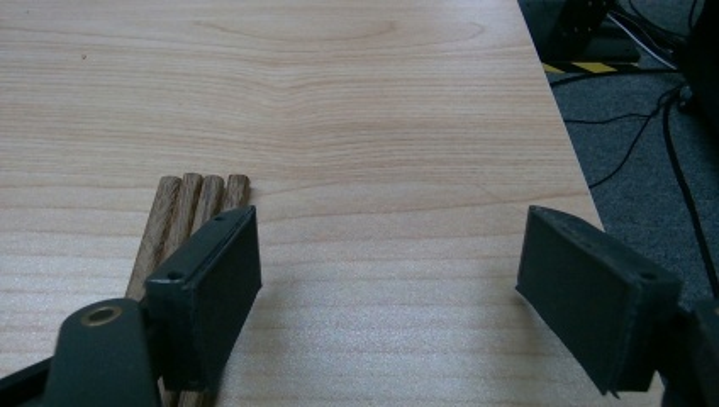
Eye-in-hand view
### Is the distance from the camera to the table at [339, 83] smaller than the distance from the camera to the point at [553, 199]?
no

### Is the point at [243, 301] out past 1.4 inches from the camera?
yes

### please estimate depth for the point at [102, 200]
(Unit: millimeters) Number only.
126

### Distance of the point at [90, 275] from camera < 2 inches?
no

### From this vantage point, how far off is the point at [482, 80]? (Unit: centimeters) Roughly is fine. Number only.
16

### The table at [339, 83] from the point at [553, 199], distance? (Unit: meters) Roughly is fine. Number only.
0.10

